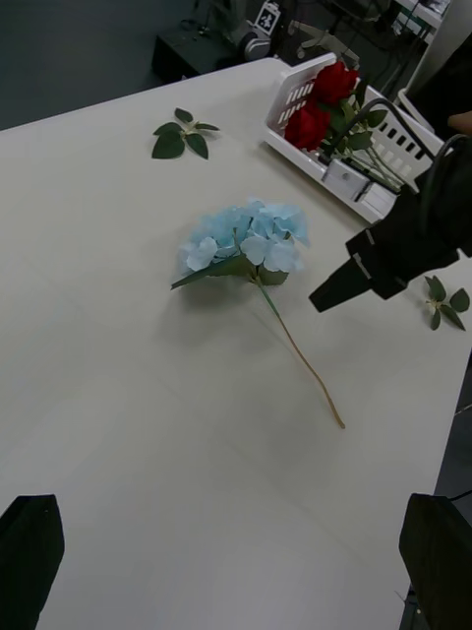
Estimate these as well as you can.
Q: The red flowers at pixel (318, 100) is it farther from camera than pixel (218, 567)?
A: yes
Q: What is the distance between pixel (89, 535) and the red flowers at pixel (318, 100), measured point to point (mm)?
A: approx. 785 millimetres
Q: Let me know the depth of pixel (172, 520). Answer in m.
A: approx. 0.345 metres
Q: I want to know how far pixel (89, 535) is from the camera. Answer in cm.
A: approx. 31.7 centimetres
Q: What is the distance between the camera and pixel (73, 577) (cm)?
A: approx. 29.9 centimetres
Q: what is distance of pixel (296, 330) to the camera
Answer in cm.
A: approx. 51.8 centimetres
